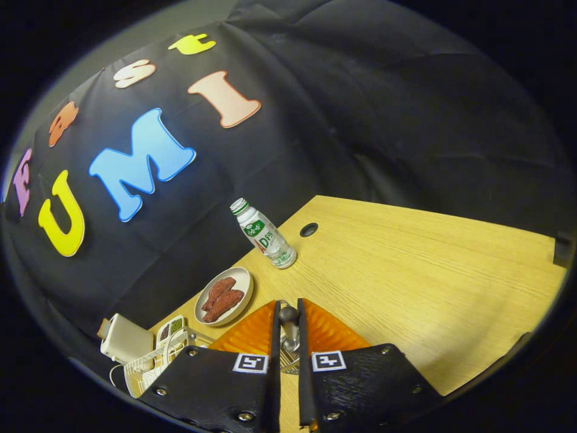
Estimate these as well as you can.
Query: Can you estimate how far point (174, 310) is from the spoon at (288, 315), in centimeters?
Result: Close to 69.9 cm.
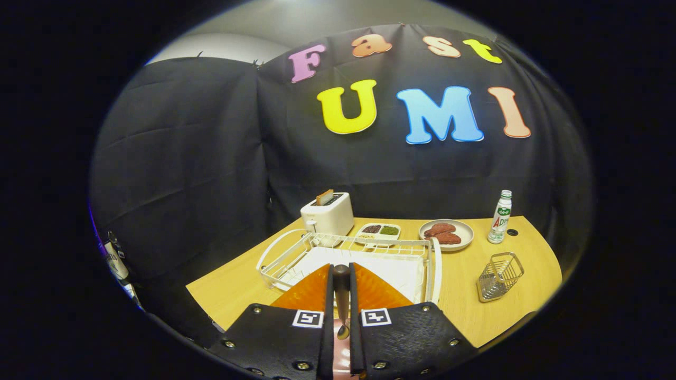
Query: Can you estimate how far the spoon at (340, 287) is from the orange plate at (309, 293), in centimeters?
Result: Close to 3.2 cm.
